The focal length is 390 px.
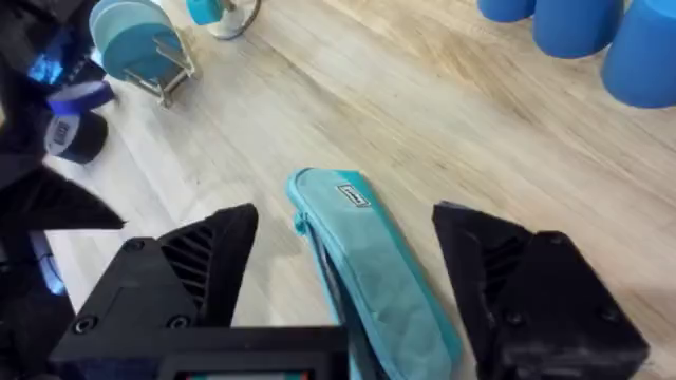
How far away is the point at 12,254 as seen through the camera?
87.93 inches

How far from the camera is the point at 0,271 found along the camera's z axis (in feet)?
6.861

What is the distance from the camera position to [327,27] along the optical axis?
0.513 meters

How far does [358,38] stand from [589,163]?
296 mm

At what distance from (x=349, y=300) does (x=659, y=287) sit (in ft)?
0.767

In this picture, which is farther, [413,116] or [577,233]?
[413,116]

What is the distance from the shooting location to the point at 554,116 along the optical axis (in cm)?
35.6

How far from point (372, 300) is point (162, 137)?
46.4cm

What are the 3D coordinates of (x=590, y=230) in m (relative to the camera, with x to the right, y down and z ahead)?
(0.205, 0.038, 0.319)

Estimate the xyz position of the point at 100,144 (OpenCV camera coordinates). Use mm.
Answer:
(-424, -71, 677)

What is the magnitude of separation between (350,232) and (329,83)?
224 millimetres

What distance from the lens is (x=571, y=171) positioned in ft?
1.106

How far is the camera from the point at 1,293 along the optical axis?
211.1 cm

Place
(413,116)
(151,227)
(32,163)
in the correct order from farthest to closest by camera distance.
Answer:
(151,227)
(413,116)
(32,163)

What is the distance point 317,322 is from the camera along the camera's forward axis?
405mm

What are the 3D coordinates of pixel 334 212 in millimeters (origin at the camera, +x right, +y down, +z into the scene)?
(-8, 26, 349)

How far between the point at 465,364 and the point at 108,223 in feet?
0.995

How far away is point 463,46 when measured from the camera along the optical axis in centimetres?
41.6

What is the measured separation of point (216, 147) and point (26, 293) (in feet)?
7.599

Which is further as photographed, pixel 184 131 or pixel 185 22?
pixel 185 22

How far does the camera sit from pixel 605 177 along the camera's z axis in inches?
12.77

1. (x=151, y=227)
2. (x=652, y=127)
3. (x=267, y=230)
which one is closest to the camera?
(x=652, y=127)

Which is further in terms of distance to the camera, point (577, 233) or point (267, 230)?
point (267, 230)
